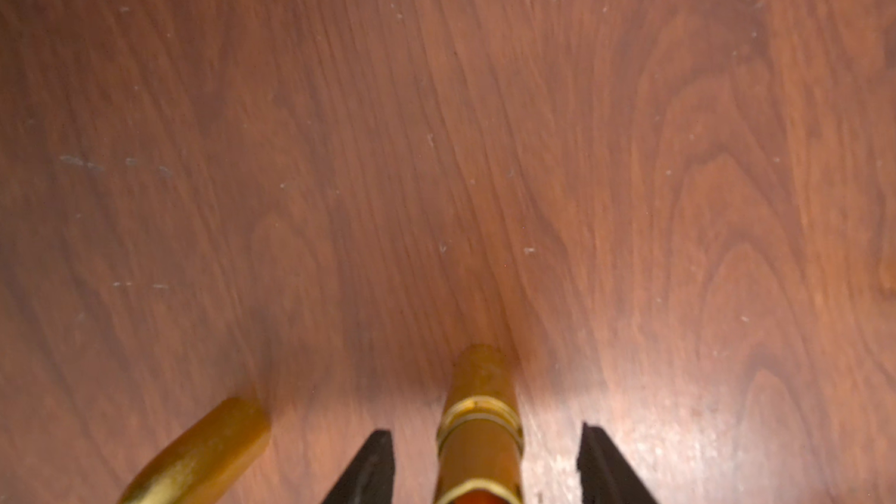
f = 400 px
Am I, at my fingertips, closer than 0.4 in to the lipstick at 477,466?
No
